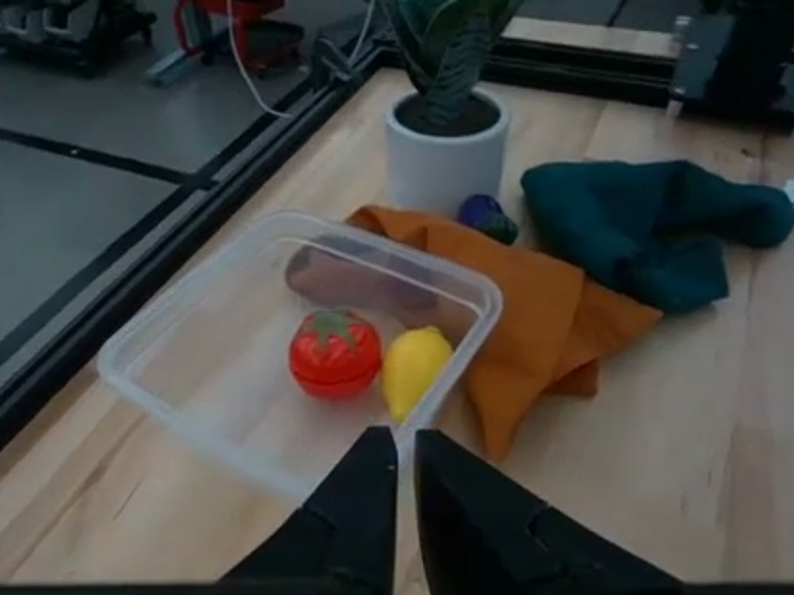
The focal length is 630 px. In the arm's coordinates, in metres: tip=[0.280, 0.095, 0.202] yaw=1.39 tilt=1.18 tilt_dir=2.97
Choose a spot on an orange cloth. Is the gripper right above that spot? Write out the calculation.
Orange cloth: at (568, 321)
Spot straight below the gripper: below the image
Gap right in the image ≈ 0.109 m
Gap up in the image ≈ 0.205 m
Image right, in the arm's axes = (cos(yaw), sin(yaw)) = (cos(1.39), sin(1.39)) = (0.180, 0.984)
Image up, in the arm's axes = (-sin(yaw), cos(yaw)) = (-0.984, 0.180)
Move = gap right × image right + gap up × image up = 0.109 × (0.180, 0.984) + 0.205 × (-0.984, 0.180) = (-0.182, 0.144) m
Goal = tip + move = (0.280, 0.095) + (-0.182, 0.144) = (0.098, 0.239) m
Length of the move = √((-0.182)² + 0.144²) = 0.232 m
Lined up (within 0.02 m)? 0.232 ≥ 0.02, so no
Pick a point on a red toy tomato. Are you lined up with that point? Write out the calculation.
Red toy tomato: at (337, 344)
Spot straight below the gripper: below the image
Gap right in the image ≈ -0.022 m
Gap up in the image ≈ 0.193 m
Image right, in the arm's axes = (cos(yaw), sin(yaw)) = (cos(1.39), sin(1.39)) = (0.180, 0.984)
Image up, in the arm's axes = (-sin(yaw), cos(yaw)) = (-0.984, 0.180)
Move = gap right × image right + gap up × image up = -0.022 × (0.180, 0.984) + 0.193 × (-0.984, 0.180) = (-0.194, 0.013) m
Goal = tip + move = (0.280, 0.095) + (-0.194, 0.013) = (0.086, 0.108) m
Length of the move = √((-0.194)² + 0.013²) = 0.194 m
Lined up (within 0.02 m)? 0.194 ≥ 0.02, so no
